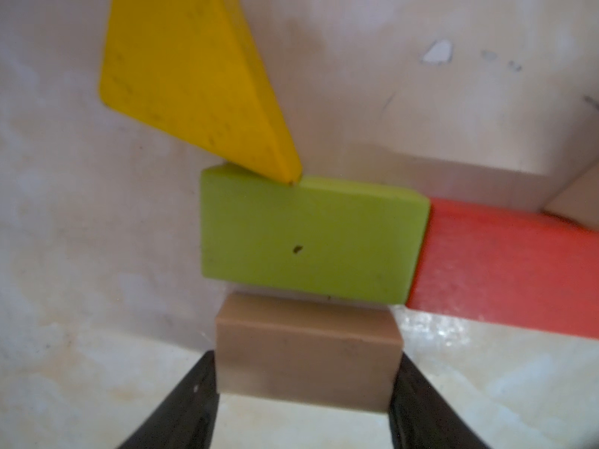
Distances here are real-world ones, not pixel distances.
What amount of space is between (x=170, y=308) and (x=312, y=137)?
0.079 metres

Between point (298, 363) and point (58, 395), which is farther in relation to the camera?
point (58, 395)

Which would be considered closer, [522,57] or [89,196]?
[522,57]

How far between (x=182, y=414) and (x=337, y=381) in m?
0.046

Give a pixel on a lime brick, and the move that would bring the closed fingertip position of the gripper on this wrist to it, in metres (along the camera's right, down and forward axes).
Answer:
(307, 240), offset (0.001, -0.045, -0.027)

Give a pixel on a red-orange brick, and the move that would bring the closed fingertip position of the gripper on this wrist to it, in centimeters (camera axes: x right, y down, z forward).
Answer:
[522, 268], offset (5.7, -3.9, -3.0)

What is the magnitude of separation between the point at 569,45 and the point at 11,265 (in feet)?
0.626

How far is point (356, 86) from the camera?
0.070 metres

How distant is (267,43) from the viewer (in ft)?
0.224

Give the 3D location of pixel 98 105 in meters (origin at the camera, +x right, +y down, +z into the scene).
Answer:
(-0.061, -0.034, 0.077)

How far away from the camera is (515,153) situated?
0.071 metres

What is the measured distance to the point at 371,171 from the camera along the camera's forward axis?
7.6 centimetres

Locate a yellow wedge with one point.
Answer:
(195, 85)

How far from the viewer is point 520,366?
0.301ft

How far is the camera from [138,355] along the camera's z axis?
10.5cm

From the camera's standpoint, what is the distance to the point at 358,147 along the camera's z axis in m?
0.074

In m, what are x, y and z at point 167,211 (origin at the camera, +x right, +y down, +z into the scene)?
(-0.044, -0.004, 0.085)

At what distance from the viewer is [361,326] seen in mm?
82

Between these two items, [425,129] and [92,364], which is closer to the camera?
[425,129]

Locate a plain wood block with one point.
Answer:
[307, 342]
